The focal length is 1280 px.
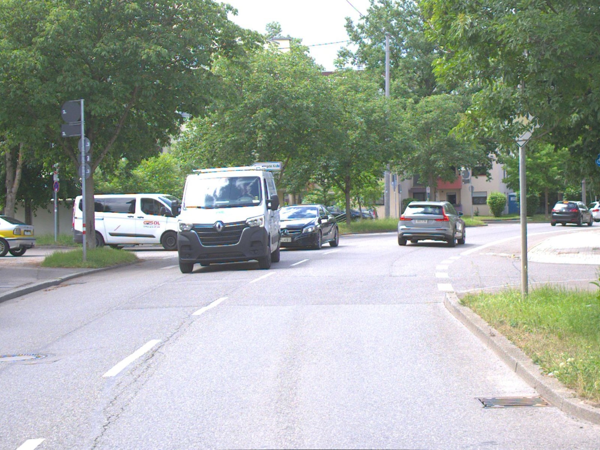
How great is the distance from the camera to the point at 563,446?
7.99m

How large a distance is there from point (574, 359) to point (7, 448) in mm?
5040

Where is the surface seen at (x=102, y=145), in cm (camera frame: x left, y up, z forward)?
(559, 225, 3651)

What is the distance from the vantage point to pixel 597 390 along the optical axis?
9.21m

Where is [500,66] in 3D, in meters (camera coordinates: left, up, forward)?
(-2.19, 1.72, 13.99)

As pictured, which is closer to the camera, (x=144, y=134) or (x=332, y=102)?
(x=144, y=134)

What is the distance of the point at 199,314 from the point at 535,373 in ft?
25.1

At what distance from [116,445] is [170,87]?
1144 inches

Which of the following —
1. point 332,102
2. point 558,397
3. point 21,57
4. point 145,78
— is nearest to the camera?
point 558,397

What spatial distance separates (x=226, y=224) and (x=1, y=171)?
32.9 metres

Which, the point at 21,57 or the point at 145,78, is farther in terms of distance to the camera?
the point at 145,78

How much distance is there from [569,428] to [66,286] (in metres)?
18.6

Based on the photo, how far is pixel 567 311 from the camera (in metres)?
15.0

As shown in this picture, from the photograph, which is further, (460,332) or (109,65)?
(109,65)

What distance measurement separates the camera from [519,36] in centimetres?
1137

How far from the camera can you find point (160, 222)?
4454 centimetres

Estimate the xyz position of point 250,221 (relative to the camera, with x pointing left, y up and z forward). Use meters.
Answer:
(1.07, 0.09, 28.00)

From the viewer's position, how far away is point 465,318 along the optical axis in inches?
636

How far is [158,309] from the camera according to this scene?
734 inches

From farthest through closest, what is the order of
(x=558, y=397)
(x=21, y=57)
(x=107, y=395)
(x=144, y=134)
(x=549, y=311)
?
(x=144, y=134) > (x=21, y=57) > (x=549, y=311) > (x=107, y=395) > (x=558, y=397)

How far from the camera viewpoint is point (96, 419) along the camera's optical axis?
349 inches

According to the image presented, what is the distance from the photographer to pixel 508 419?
889 cm

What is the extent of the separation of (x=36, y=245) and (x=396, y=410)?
3473 cm
